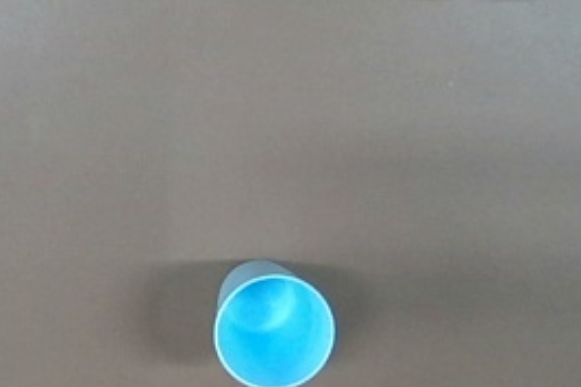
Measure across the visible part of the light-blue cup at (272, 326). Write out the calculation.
Real size ≈ 8.5 cm
Endpoints: (216, 326), (334, 326)
Size in pixels = 334 − 216 = 118 px
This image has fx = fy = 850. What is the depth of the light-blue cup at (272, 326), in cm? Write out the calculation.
Distance from the camera = focal length × real size ÷ size in pixels = 850 × 8.5 ÷ 118 = 61.2 cm
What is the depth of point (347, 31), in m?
0.590
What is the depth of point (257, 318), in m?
0.611
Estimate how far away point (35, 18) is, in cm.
58.5
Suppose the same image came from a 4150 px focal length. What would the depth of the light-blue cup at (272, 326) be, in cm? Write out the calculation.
Distance from the camera = focal length × real size ÷ size in pixels = 4150 × 8.5 ÷ 118 = 298.9 cm
